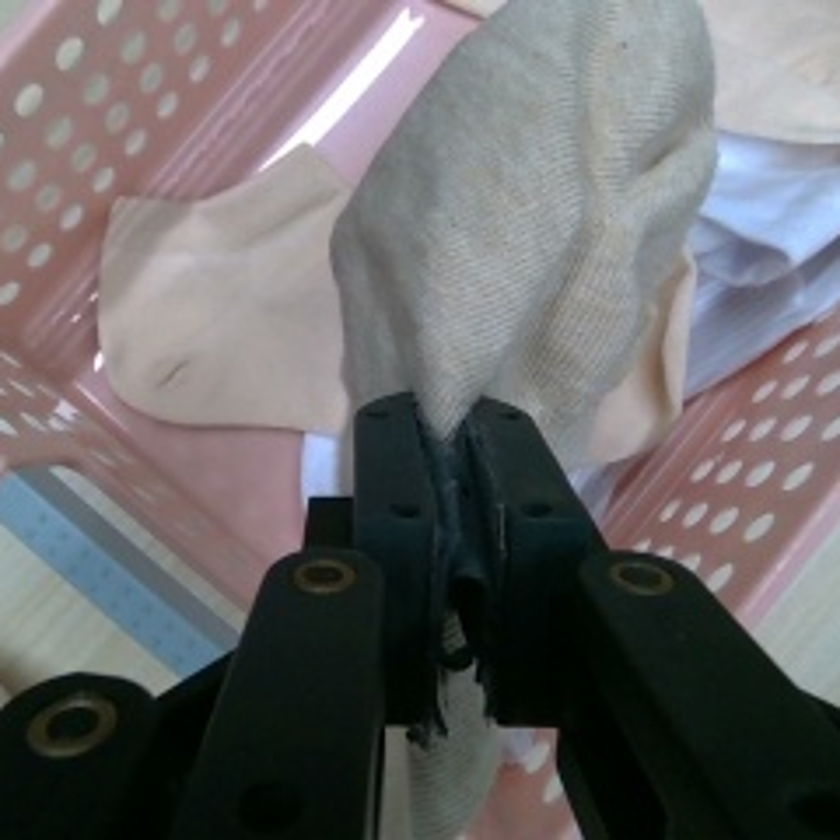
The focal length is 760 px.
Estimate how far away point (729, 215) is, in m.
0.208
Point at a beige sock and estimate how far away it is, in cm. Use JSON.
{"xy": [218, 299], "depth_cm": 24.1}
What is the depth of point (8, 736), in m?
0.057
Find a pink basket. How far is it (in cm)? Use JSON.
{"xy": [141, 96], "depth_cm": 21.6}
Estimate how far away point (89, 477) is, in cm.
18.9
